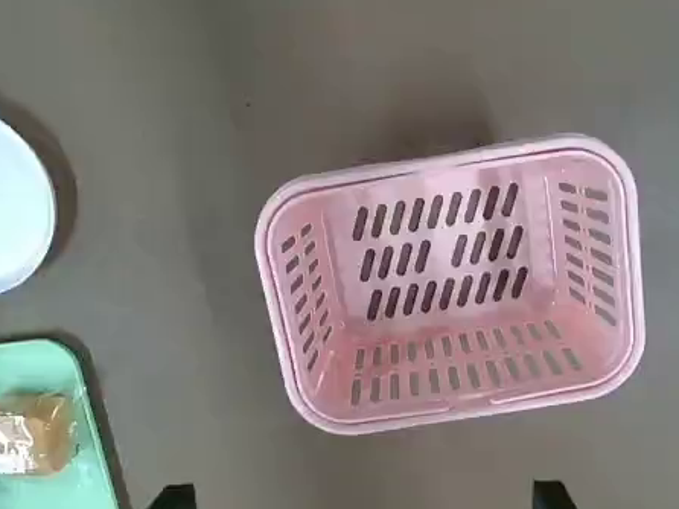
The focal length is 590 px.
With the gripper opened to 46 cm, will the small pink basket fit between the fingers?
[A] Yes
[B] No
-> A
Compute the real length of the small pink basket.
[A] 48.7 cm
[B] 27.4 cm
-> B
